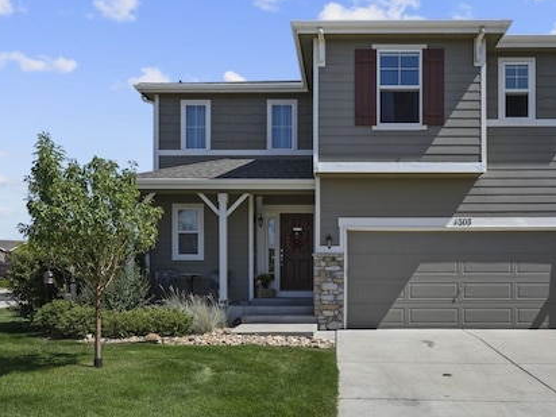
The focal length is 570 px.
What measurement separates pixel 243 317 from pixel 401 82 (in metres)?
5.95

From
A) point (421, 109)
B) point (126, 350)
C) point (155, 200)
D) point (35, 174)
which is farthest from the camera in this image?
point (155, 200)

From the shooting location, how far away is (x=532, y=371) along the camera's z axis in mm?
7979

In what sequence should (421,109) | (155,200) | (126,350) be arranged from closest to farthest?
(126,350) < (421,109) < (155,200)

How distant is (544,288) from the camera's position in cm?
1151

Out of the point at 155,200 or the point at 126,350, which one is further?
the point at 155,200

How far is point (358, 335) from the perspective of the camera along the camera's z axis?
11012mm

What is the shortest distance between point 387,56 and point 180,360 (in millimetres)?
7206

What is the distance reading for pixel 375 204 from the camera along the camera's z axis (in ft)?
38.6

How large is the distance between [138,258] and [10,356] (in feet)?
15.7

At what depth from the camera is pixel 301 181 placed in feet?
40.3

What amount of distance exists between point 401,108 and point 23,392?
8.34 meters

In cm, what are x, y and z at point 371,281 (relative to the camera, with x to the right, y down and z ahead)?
(197, 153, 1183)

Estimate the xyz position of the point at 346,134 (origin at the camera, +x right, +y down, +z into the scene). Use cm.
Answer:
(139, -151, 1160)

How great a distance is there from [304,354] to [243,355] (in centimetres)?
96

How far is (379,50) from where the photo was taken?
38.0 feet

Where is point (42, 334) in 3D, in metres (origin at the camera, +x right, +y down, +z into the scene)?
(-4.45, 2.40, 11.30)

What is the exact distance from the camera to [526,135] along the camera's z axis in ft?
38.3

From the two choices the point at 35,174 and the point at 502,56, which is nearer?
the point at 35,174

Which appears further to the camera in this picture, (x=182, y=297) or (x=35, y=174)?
(x=182, y=297)

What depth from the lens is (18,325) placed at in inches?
489

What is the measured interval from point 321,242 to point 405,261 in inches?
70.9

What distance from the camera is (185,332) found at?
1085 centimetres
